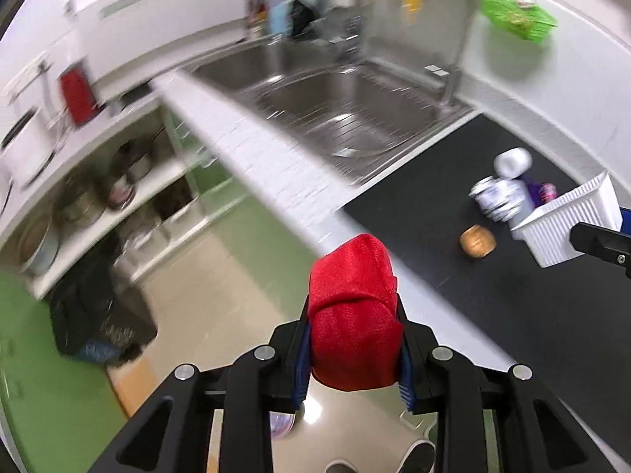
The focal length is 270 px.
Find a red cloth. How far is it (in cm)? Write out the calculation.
Pixel: (351, 311)
Endpoints: (308, 316), (396, 309)
Size in the image = sqrt((396 - 308)^2 + (316 - 309)^2) = 88 px
Actual size: about 3.0 cm
Distance from the camera = focal length * actual size / size in the image = 270 * 3.0 / 88 = 9.2 cm
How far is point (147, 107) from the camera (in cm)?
59.1
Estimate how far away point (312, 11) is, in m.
0.61
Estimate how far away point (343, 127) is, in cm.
65.9
